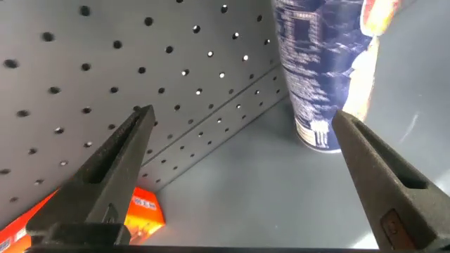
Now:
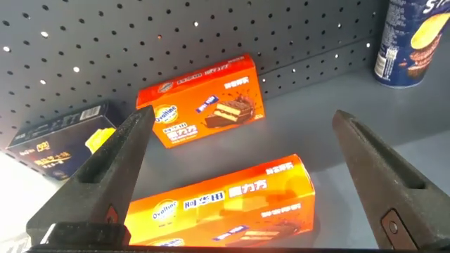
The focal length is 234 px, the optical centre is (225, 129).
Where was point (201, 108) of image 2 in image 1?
out of view
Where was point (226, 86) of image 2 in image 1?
hidden
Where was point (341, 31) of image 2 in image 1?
[228, 77]
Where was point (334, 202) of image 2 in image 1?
out of view
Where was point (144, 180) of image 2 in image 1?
out of view
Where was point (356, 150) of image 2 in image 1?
on the gripper
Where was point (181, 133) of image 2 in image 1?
out of view
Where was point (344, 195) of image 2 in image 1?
out of view
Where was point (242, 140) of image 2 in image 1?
out of view
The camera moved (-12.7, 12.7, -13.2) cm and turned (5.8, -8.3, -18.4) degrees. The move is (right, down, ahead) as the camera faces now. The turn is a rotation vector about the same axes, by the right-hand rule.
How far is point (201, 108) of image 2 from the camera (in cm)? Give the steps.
Match in image 1: out of view, so can't triangulate
Depth ≈ 34.7 cm
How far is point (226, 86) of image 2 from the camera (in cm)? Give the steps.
Match in image 1: hidden, so can't triangulate
Depth ≈ 32.7 cm
